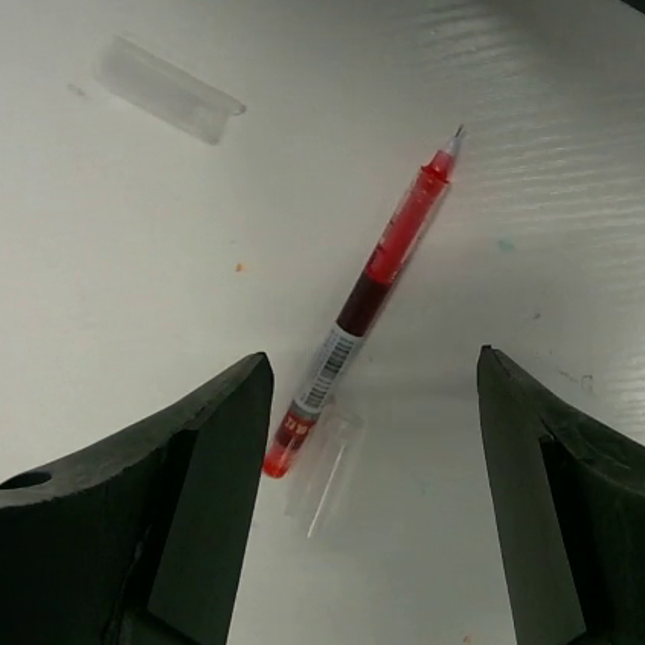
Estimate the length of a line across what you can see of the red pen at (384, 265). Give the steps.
True size ≈ 12.3 cm
Opposite edges: (269, 475), (461, 126)
Apparent size = sqrt((461 - 269)^2 + (475 - 126)^2) = 398 px
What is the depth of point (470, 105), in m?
0.159
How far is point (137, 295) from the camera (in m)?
0.196
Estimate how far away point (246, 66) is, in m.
0.170
